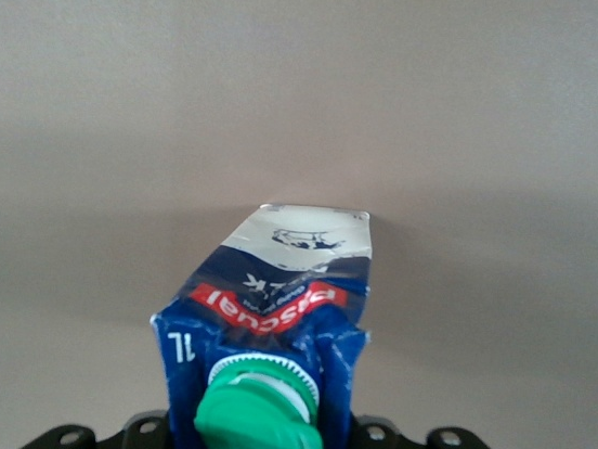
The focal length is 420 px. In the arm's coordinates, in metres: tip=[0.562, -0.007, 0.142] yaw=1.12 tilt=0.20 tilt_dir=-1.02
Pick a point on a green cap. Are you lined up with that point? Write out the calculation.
Green cap: pixel (256, 417)
Where the gripper would land: (266, 395)
Offset right in the image: about 0.006 m (measured parallel to the ground, though from here the point appears left of the landing spot)
Offset up in the image: about 0.031 m (measured parallel to the ground, though from here the point appears below the landing spot)
Image right, in the arm's axes = (cos(yaw), sin(yaw)) = (cos(1.12), sin(1.12)) = (0.436, 0.900)
Image up, in the arm's axes = (-sin(yaw), cos(yaw)) = (-0.900, 0.436)
Move = offset right * image right + offset up * image up = 0.006 * (0.436, 0.900) + 0.031 * (-0.900, 0.436) = (-0.025, 0.019) m
Goal = tip + move = (0.562, -0.007) + (-0.025, 0.019) = (0.537, 0.012) m
Length of the move = sqrt((-0.025)^2 + 0.019^2) = 0.031 m
Lined up (within 0.02 m)? 0.031 >= 0.02, so no
